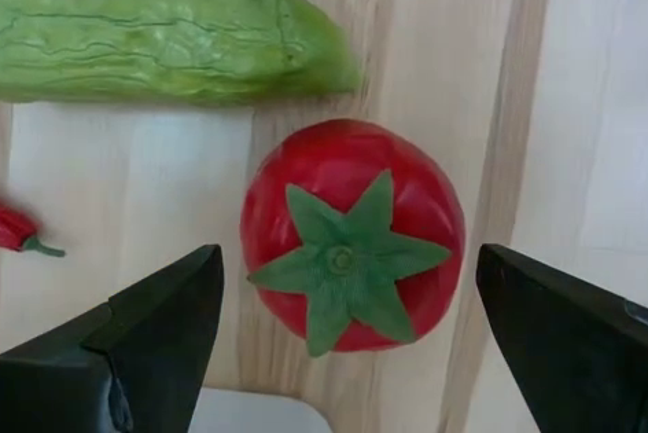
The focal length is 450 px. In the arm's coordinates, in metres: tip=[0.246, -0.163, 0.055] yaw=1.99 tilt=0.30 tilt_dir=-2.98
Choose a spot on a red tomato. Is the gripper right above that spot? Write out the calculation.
Red tomato: pixel (331, 158)
Where the gripper would land: (351, 268)
Error right in the image: about -0.004 m
Error up in the image: about 0.027 m
Image right, in the arm's axes = (cos(yaw), sin(yaw)) = (cos(1.99), sin(1.99)) = (-0.407, 0.913)
Image up, in the arm's axes = (-sin(yaw), cos(yaw)) = (-0.913, -0.407)
Move = error right * image right + error up * image up = -0.004 * (-0.407, 0.913) + 0.027 * (-0.913, -0.407) = (-0.023, -0.015) m
Goal = tip + move = (0.246, -0.163) + (-0.023, -0.015) = (0.223, -0.178) m
Length of the move = sqrt((-0.023)^2 + (-0.015)^2) = 0.027 m
Lined up (within 0.02 m)? 0.027 >= 0.02, so no
